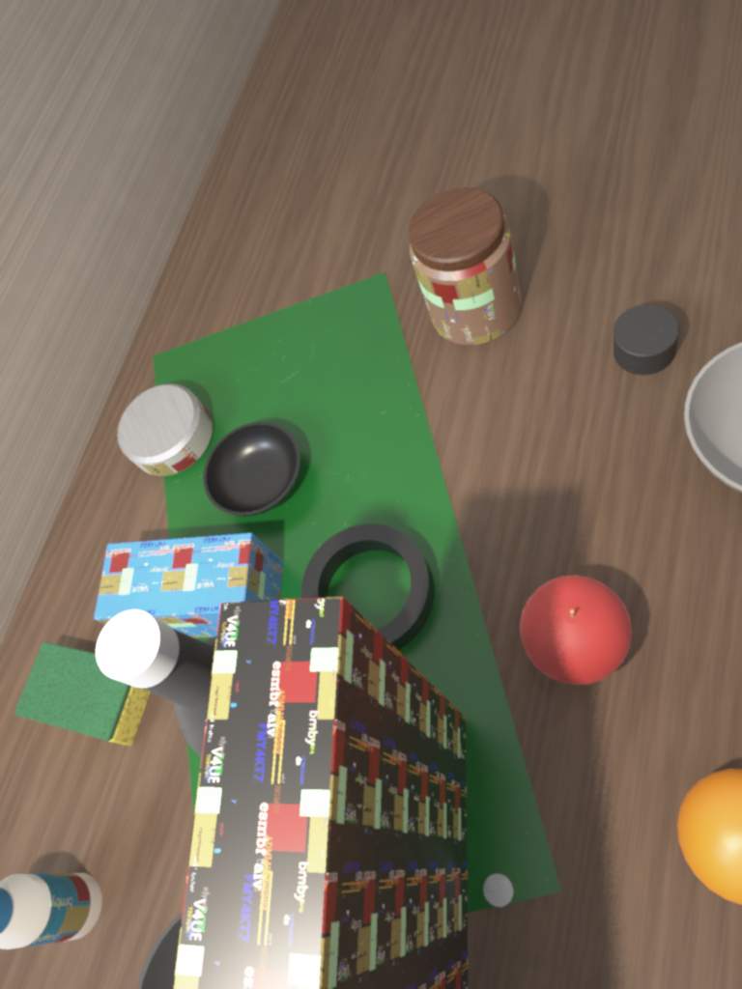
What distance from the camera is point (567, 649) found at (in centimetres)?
51.5

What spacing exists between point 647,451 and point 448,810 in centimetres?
31.9

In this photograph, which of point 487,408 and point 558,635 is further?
point 487,408

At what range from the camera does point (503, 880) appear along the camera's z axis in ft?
1.720

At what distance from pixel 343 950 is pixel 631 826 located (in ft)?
1.002

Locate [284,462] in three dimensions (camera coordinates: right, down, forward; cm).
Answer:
(-7.8, -2.9, 70.7)

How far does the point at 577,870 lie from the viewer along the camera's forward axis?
20.39 inches

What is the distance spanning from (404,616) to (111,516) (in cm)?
31.7

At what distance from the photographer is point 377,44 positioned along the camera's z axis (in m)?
0.924

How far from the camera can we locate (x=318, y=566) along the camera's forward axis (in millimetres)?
634

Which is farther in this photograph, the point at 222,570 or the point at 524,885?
the point at 222,570

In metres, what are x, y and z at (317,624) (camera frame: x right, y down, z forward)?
(-0.021, 0.052, 0.312)

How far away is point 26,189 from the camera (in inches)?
36.55

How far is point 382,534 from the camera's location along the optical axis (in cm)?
63.0

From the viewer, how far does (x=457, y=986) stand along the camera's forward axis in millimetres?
473

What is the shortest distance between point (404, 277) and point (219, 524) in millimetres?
300

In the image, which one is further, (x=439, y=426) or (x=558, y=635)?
(x=439, y=426)
